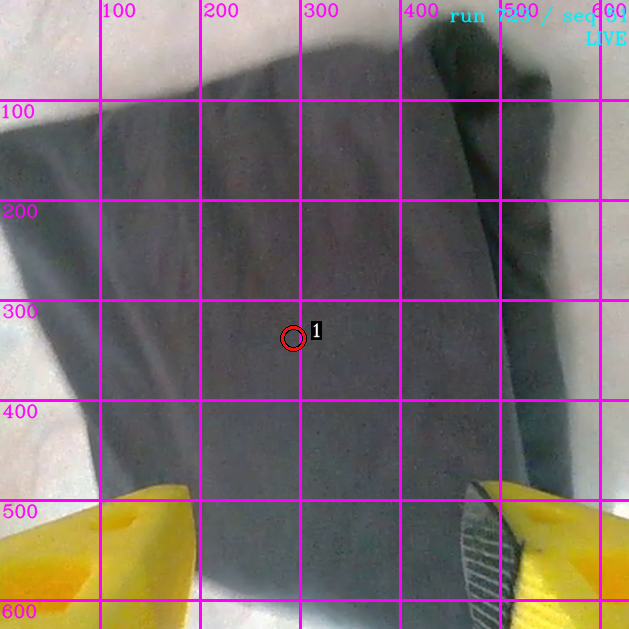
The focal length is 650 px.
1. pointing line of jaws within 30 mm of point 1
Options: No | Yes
No
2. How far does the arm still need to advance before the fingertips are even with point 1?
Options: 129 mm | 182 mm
129 mm
